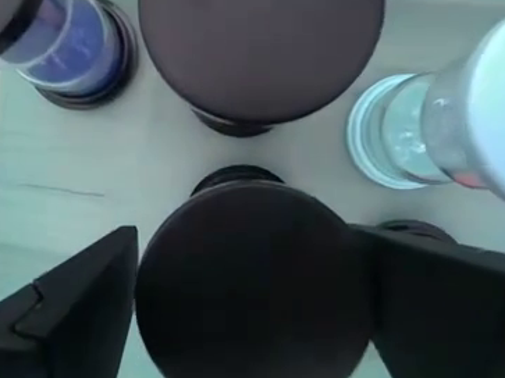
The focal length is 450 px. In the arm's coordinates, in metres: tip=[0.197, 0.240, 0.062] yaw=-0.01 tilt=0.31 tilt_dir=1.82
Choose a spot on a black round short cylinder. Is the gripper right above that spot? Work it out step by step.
Black round short cylinder: pixel (253, 282)
Going straight down, the gripper lands at: (245, 246)
Error right in the picture ~ 0.002 m
Error up in the picture ~ -0.001 m
Picture right, in the arm's axes = (cos(yaw), sin(yaw)) = (cos(-0.01), sin(-0.01)) = (1.000, -0.010)
Picture up, in the arm's axes = (-sin(yaw), cos(yaw)) = (0.010, 1.000)
Move = error right * picture right + error up * picture up = 0.002 * (1.000, -0.010) + (-0.001) * (0.010, 1.000) = (0.002, -0.001) m
Goal = tip + move = (0.197, 0.240) + (0.002, -0.001) = (0.199, 0.239) m
Length of the move = sqrt(0.002**2 + (-0.001)**2) = 0.002 m
Lined up (within 0.02 m)? 0.002 < 0.02, so yes
